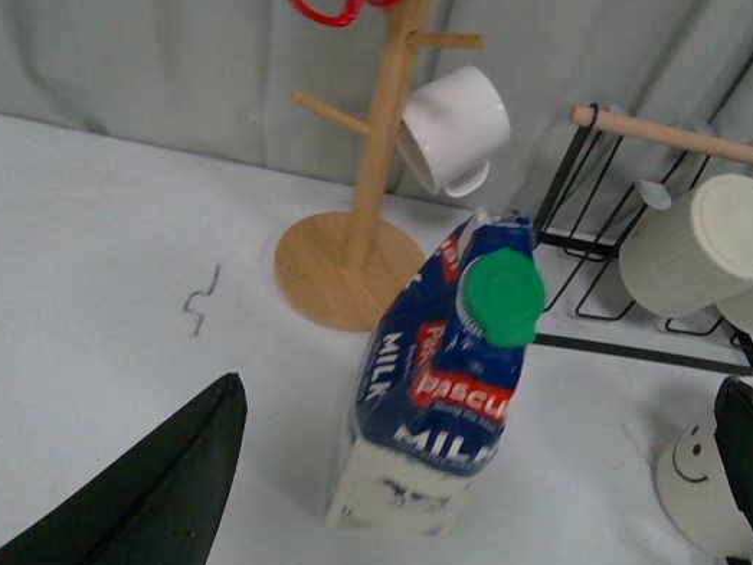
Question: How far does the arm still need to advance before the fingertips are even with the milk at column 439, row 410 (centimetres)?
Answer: 8.6 centimetres

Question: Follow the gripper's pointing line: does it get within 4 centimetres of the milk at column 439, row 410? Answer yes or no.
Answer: no

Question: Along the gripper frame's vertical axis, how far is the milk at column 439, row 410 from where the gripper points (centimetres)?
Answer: down: 9.2 centimetres

